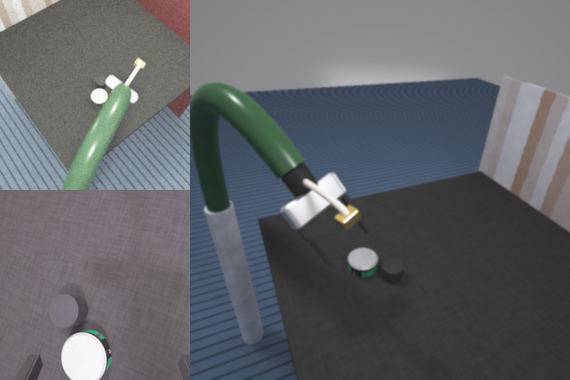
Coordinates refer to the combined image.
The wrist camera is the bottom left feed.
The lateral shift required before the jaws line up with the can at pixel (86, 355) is 4.3 cm to the left.
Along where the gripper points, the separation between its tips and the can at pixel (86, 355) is 9.2 cm.
